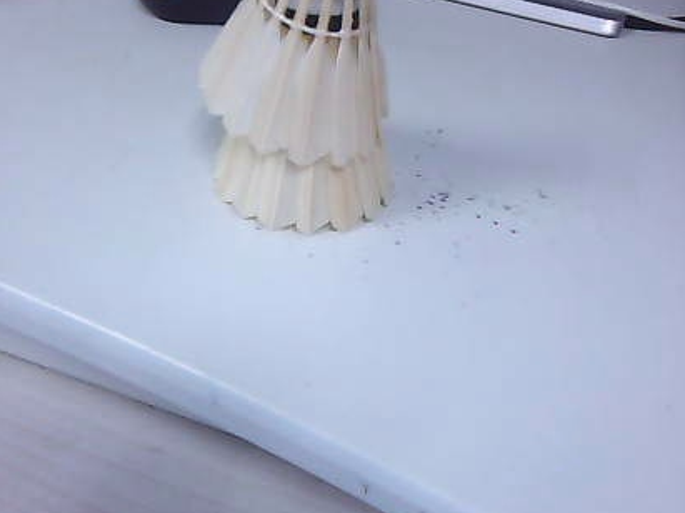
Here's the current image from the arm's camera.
Quick one: how much further out is the spot at (600, 167) than the spot at (22, 473) in mm? Tell me briefly.
=> Roughly 68 mm farther from the camera.
please estimate depth for the spot at (537, 508)
(Unit: mm) Answer in a sentence.
=> That's 177 mm.
Find the distance between the spot at (514, 483) and the camera. (Unit: mm) Tell me briefly.
=> 182 mm, roughly.
What depth does the camera see the spot at (435, 313) at in mm? Tell me briefly.
=> About 225 mm from the camera.
What's the spatial distance between the spot at (135, 175) and the spot at (22, 473) in mm? Tell me briefly.
=> Roughly 104 mm in a straight line.
What is the distance between the spot at (537, 508) and the spot at (569, 322), measured point to point in mm? Tell me briefly.
=> Roughly 68 mm in a straight line.
Please tell me whether the spot at (135, 175) or the spot at (569, 322) is farther from the camera. Answer in a sentence.
=> The spot at (135, 175) sits farther back.
Based on this photo, what's the distance between the spot at (600, 167) and the spot at (435, 313) in mm? Answer in a sentence.
=> I get 118 mm.
